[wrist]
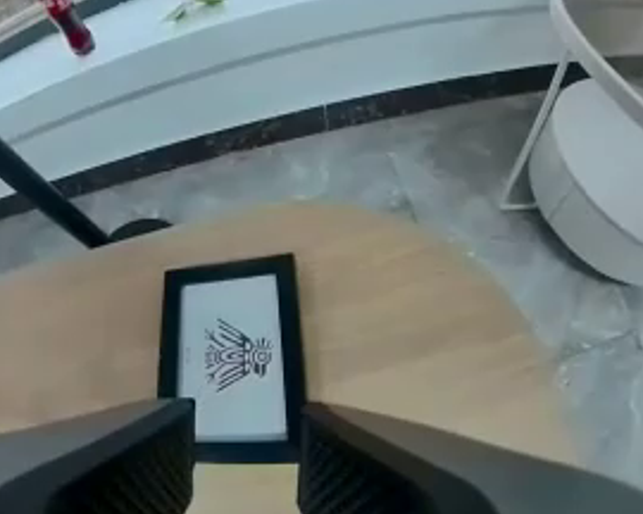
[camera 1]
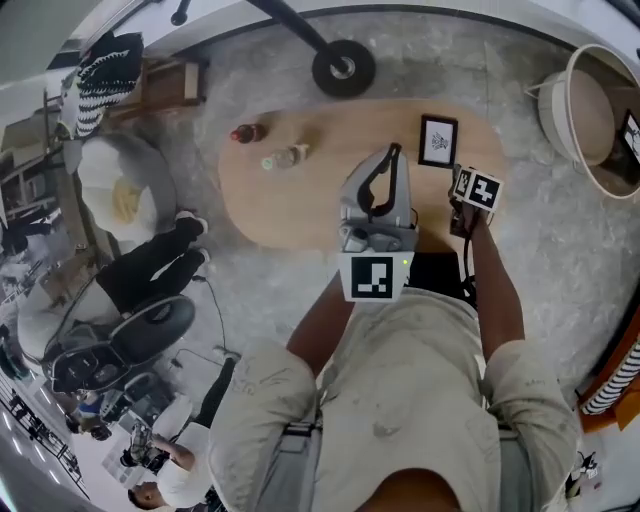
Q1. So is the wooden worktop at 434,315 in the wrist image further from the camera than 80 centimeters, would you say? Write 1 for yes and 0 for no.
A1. 0

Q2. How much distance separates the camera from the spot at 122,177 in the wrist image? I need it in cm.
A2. Roughly 98.2 centimeters.

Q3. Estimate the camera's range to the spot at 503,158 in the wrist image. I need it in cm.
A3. Approximately 94.3 centimeters.

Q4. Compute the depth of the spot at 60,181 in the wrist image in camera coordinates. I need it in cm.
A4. About 91.9 centimeters from the camera.

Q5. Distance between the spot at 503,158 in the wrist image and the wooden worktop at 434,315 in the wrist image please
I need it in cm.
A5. That's roughly 82.2 centimeters.

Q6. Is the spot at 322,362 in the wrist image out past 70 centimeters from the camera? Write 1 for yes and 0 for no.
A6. 0

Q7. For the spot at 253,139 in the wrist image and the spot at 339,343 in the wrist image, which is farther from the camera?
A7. My answer is the spot at 253,139 in the wrist image.

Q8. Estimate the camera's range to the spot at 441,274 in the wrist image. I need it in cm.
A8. The spot at 441,274 in the wrist image sits about 31.6 centimeters away.

